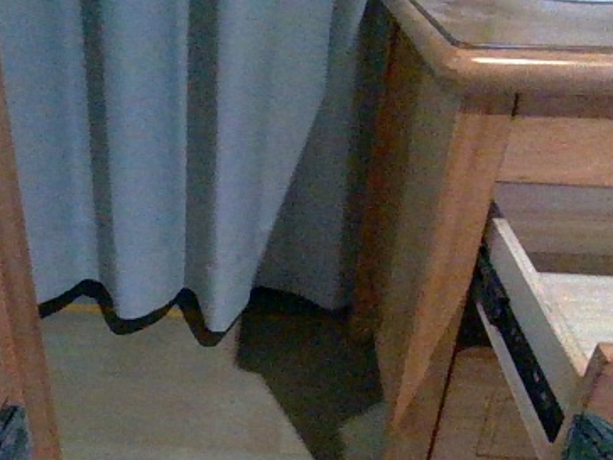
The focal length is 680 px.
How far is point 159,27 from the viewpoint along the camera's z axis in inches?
30.29

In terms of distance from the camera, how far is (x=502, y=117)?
0.490 m

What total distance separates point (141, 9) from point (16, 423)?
28.57 inches

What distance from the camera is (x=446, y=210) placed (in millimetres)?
519

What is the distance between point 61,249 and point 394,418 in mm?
526

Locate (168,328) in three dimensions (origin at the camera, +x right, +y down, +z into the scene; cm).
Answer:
(-20.4, 14.6, 97.5)

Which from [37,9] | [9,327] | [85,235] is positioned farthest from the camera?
[85,235]

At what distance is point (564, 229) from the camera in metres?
0.545

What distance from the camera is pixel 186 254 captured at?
3.134ft

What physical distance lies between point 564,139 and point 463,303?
142 millimetres

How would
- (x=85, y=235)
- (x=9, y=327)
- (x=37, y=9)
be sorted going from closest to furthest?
(x=9, y=327), (x=37, y=9), (x=85, y=235)

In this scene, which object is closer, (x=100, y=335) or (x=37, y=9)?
(x=37, y=9)

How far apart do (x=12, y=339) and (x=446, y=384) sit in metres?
0.368

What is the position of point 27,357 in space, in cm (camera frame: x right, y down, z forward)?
(-22.7, 10.3, 52.2)

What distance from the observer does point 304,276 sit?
1014 mm

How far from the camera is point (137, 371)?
0.880 metres

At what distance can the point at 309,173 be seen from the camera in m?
0.932

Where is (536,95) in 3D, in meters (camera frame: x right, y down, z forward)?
(0.155, -0.090, 0.488)

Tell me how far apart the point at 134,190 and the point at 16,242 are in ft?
1.173

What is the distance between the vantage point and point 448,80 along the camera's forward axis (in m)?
0.476

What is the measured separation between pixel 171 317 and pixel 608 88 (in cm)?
70.0

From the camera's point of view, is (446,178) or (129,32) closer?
(446,178)
